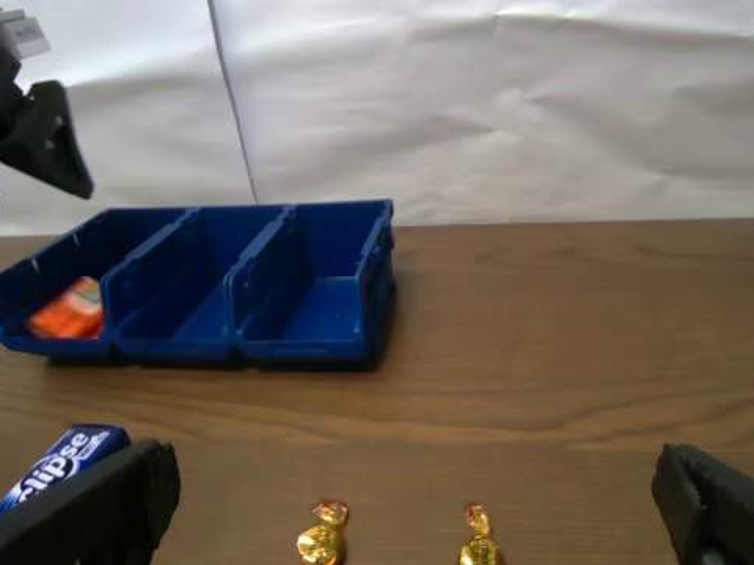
Determine which of the gold-wrapped candy at pixel <321, 540> and the blue pack at pixel <90, 441> is closer to the gripper's fingertips and name it.
Answer: the gold-wrapped candy
The gold-wrapped candy at pixel <321, 540> doesn't move. Which direction in the frame, up or down, does the blue tray at pixel <258, 283> have to travel to reach it?
Answer: down
The gold-wrapped candy at pixel <321, 540> is staying where it is; to get the blue tray at pixel <258, 283> there, must it go farther from the camera or closer to it?
Answer: closer
